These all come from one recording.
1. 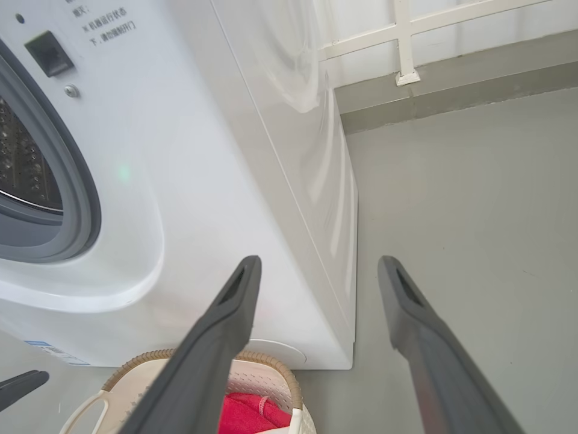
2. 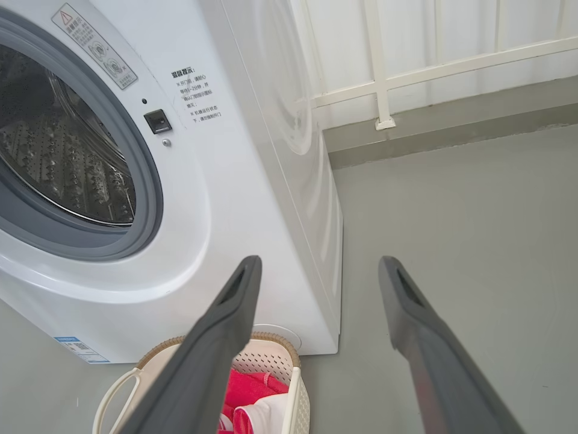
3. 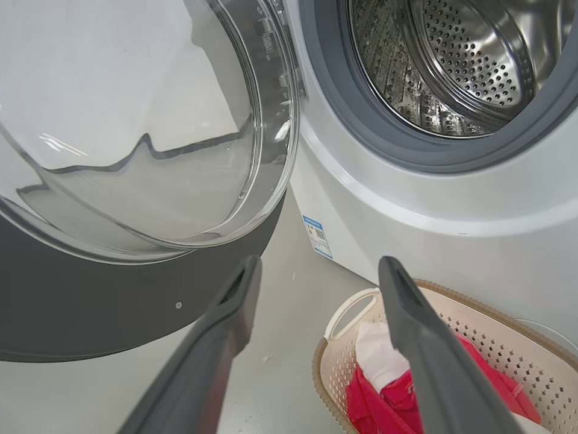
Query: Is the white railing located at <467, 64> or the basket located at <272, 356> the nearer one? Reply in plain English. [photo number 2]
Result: The closer one is the basket.
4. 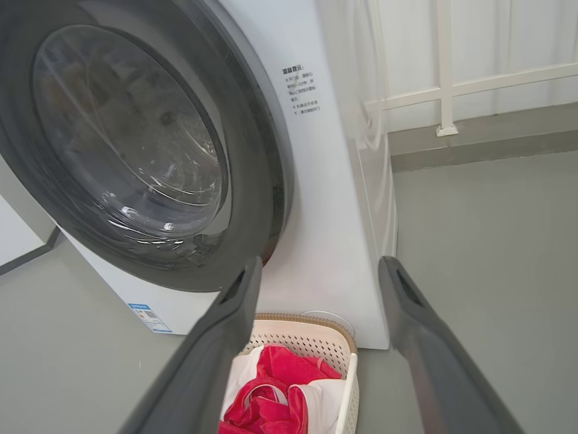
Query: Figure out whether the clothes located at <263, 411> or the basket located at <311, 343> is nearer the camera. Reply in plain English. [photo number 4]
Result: Pretty sure it's the clothes.
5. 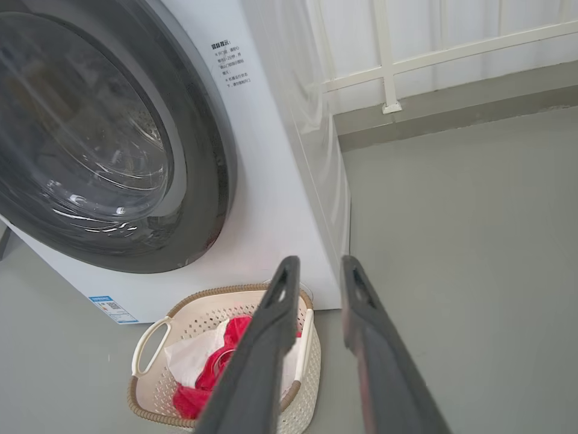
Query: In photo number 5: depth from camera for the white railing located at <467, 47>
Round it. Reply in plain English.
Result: 114 cm from the camera.
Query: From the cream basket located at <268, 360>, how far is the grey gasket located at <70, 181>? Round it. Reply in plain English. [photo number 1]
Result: I get 28 cm.
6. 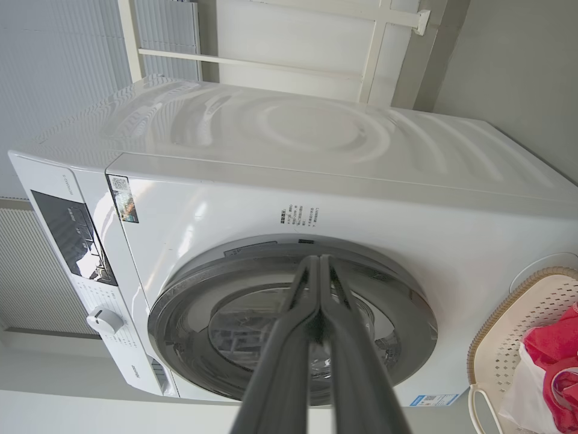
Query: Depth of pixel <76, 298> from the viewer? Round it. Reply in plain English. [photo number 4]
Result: That's 122 cm.
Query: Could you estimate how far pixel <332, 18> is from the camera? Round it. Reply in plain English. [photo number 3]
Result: Roughly 43 cm from the viewpoint.
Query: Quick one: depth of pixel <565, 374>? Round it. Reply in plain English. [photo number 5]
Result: 40 cm.
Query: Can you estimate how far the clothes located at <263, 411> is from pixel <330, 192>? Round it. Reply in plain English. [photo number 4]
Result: roughly 35 cm
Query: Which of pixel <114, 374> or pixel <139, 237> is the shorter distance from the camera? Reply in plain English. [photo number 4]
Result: Pixel <139, 237> is the nearer one.
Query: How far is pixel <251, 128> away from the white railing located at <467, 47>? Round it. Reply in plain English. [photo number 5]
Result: Just about 118 cm.
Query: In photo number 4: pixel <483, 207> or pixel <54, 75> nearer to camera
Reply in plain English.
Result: It's pixel <54, 75>.
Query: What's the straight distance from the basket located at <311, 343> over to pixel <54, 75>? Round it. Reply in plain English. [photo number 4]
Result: ~57 cm
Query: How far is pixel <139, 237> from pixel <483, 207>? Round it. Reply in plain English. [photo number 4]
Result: ~92 cm
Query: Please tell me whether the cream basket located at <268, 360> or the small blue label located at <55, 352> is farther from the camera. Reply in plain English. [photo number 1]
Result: The farther one is the small blue label.
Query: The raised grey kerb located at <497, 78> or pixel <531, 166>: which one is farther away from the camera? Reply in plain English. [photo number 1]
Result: The more distant is the raised grey kerb located at <497, 78>.
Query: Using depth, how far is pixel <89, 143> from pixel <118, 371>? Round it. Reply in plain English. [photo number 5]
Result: Somewhere around 56 cm.
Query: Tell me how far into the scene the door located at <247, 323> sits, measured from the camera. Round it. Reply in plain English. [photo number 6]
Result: About 55 cm from the camera.
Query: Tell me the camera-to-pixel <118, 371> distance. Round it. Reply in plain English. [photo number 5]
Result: Around 73 cm.
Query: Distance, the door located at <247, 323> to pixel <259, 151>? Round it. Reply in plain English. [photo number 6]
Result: Roughly 31 cm.
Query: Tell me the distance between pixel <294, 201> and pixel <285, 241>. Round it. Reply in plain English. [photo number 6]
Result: It's about 7 cm.
